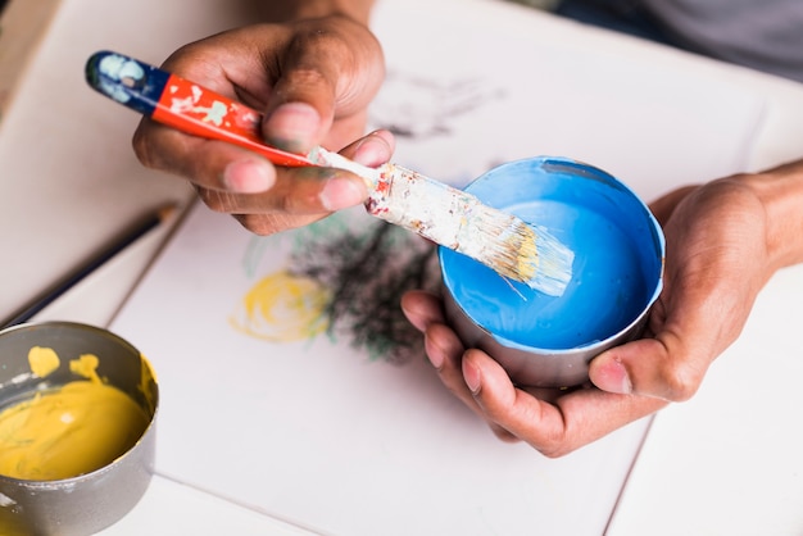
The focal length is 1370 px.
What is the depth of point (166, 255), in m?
0.578
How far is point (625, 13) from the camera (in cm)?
68.2
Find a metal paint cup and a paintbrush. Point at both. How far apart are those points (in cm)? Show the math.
Metal paint cup: at (593, 286), depth ≈ 51.0 cm
Paintbrush: at (382, 182), depth ≈ 46.5 cm
Difference in the image plane ≈ 8.6 cm
Depth difference = 51.0 - 46.5 = 4.5 cm
Total distance = √(difference in the image plane² + depth difference²) = √(8.6² + 4.5²) = 9.7 cm
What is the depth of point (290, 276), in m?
0.573
